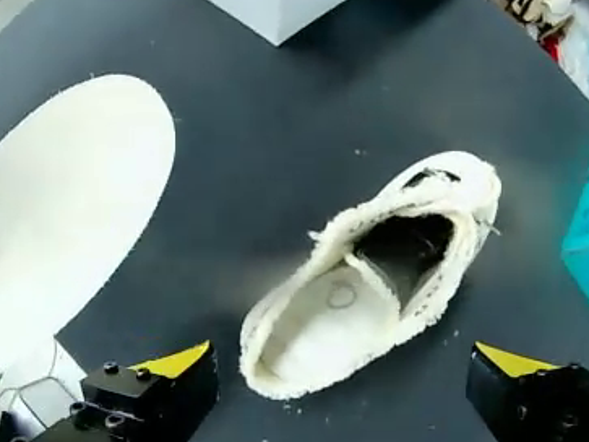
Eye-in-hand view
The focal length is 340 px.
- Quick check: width of the shoe (centimeters)?
= 8.5
